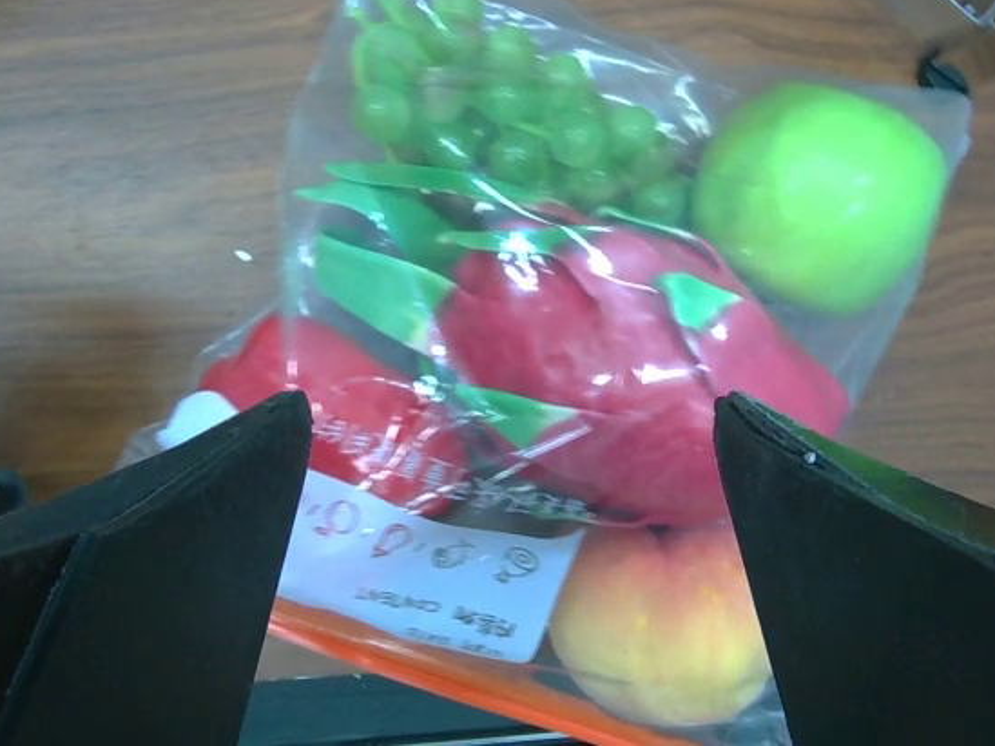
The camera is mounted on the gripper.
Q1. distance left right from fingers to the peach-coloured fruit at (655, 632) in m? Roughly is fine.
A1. right: 0.04

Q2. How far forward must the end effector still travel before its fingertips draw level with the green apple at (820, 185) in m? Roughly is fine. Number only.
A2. 0.09

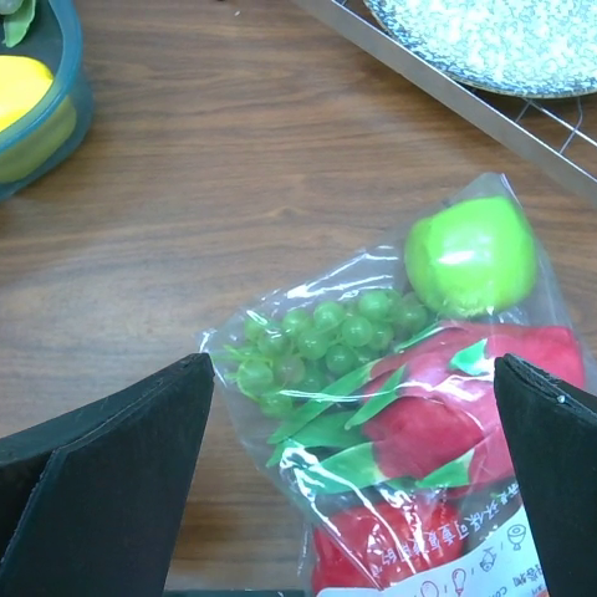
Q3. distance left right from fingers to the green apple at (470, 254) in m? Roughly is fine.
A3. right: 0.07

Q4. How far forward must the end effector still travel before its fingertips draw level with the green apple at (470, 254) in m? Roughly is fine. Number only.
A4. 0.11

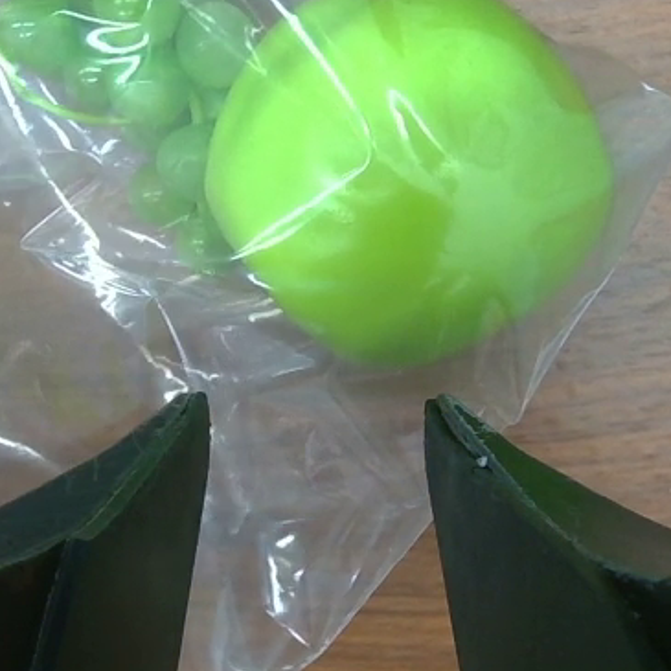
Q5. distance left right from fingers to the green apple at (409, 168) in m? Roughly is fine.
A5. right: 0.02

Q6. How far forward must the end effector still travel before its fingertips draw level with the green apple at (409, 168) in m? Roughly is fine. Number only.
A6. 0.03

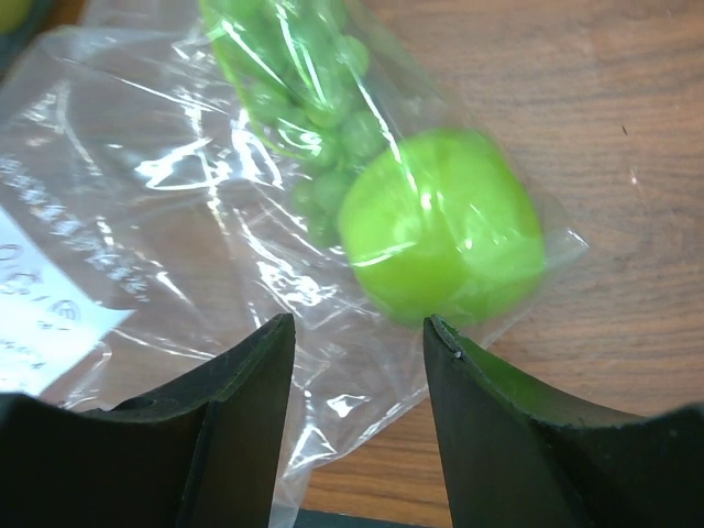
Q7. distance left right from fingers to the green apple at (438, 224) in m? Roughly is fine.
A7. right: 0.03

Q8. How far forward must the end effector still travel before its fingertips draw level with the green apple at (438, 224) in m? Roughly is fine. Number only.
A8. 0.02

